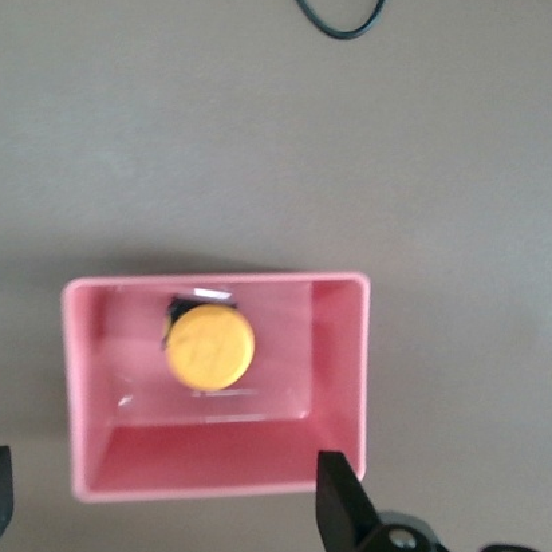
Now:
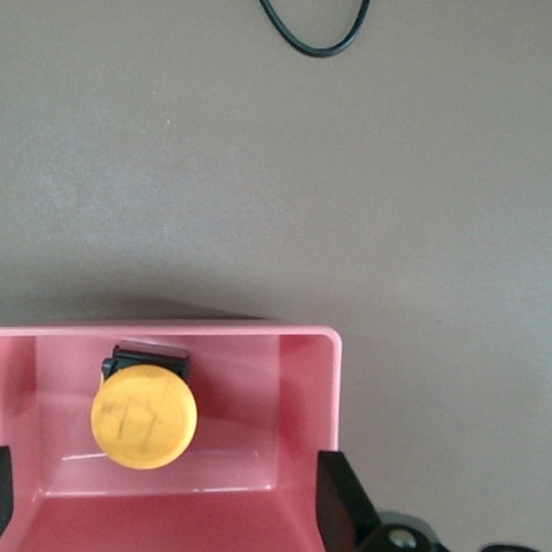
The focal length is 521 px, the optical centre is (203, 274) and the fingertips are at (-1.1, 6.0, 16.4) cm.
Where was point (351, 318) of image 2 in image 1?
[373, 269]
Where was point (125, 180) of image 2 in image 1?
[176, 153]
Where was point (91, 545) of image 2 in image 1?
[161, 459]
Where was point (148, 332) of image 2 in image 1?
[205, 281]
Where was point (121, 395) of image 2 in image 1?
[192, 330]
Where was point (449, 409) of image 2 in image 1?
[458, 347]
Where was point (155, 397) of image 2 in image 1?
[220, 331]
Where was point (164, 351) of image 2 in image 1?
[216, 299]
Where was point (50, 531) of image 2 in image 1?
[124, 450]
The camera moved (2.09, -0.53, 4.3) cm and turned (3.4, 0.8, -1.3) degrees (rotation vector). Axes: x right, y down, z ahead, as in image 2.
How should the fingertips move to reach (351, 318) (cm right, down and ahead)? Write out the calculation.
Same point in image 1: (373, 269)
Lens distortion: small
Corrected for the turn = (373, 269) rotated by (-3.4, -0.8, 1.3) degrees = (365, 304)
Disparity in x = 365 − 351 = 14 px
Pixels from centre = 365 − 203 = 162 px
Depth = (focal length × move right − pixels from centre × move ahead) ÷ disparity = (521 × 2.09 − 162 × 4.3) ÷ 14 = (1088.89 − 696.6) ÷ 14 = 392.29 ÷ 14 = 28.0 cm
Right of the camera = (x − centre x) × depth ÷ focal length = (351 − 203) × 28.0 ÷ 521 = 8.0 cm
Down from the camera = (y − centre y) × depth ÷ focal length = (318 − 274) × 28.0 ÷ 521 = 2.4 cm
Offset = (right, down, depth) − fingertips = (8.0, 2.4, 28.0) − (-1.1, 6.0, 16.4) = (9.1, -3.6, 11.6) cm
Would the fingertips close on that exact spot? no
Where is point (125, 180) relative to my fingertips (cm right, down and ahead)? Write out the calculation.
Same point in image 1: (176, 153)
Lens distortion: small
Corrected for the turn = (176, 153) rotated by (-3.4, -0.8, 1.3) degrees = (171, 184)
Disparity in x = 171 − 125 = 46 px
Pixels from centre = 171 − 203 = -32 px
Depth = (focal length × move right − pixels from centre × move ahead) ÷ disparity = (521 × 2.09 − (-32) × 4.3) ÷ 46 = (1088.89 − (-137.6)) ÷ 46 = 1226.49 ÷ 46 = 26.7 cm
Right of the camera = (x − centre x) × depth ÷ focal length = (125 − 203) × 26.7 ÷ 521 = -4.0 cm
Down from the camera = (y − centre y) × depth ÷ focal length = (180 − 274) × 26.7 ÷ 521 = -4.8 cm
Offset = (right, down, depth) − fingertips = (-4.0, -4.8, 26.7) − (-1.1, 6.0, 16.4) = (-2.9, -10.8, 10.3) cm
Would the fingertips close on that exact spot? no
